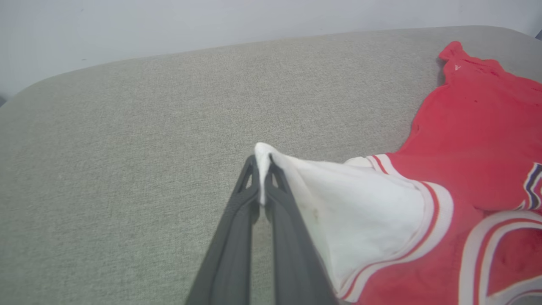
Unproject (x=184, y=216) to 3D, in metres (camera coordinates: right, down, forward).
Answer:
(-0.069, 0.056, 0.164)

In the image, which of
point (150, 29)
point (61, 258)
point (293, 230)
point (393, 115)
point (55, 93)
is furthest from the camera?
point (150, 29)

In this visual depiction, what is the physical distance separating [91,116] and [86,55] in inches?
16.03

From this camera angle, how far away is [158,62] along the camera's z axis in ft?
1.120

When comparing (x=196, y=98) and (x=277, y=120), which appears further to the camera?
(x=196, y=98)

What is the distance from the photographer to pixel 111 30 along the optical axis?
1.550ft

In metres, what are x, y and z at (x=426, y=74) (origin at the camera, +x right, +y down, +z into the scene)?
(0.217, -0.100, 0.282)

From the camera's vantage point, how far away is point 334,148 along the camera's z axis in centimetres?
20.3

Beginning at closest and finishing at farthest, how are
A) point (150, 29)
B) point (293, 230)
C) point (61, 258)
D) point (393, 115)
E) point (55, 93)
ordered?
1. point (293, 230)
2. point (61, 258)
3. point (393, 115)
4. point (55, 93)
5. point (150, 29)

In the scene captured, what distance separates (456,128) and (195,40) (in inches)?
22.15

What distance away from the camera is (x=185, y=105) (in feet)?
0.816

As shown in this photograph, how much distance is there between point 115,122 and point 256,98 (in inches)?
6.57

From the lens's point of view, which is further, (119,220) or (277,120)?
(277,120)

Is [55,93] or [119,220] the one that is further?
[55,93]

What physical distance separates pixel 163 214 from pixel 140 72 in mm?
255

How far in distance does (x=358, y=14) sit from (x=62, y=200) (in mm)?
713

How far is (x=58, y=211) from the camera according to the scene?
0.167 meters

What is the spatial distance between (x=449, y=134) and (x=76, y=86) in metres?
0.497

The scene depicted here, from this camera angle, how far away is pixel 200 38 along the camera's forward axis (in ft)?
1.719

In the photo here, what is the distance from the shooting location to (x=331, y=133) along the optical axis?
0.215m

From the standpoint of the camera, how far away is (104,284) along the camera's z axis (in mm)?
136

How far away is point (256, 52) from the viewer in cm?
34.2

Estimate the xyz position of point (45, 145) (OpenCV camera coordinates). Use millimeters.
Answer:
(-253, 0, 217)
